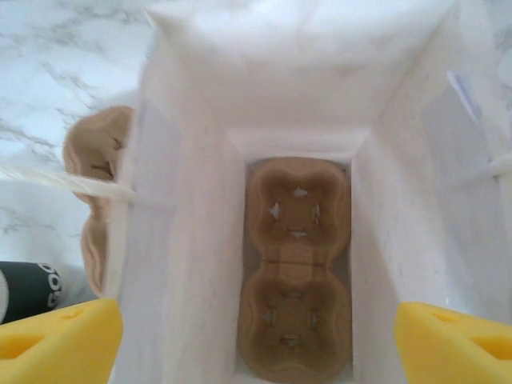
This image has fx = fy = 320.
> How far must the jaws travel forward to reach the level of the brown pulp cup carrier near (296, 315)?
17.8 cm along the approach axis.
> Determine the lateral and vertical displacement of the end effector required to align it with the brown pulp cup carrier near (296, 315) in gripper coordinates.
Move 4.0 cm to the right and 18.1 cm down.
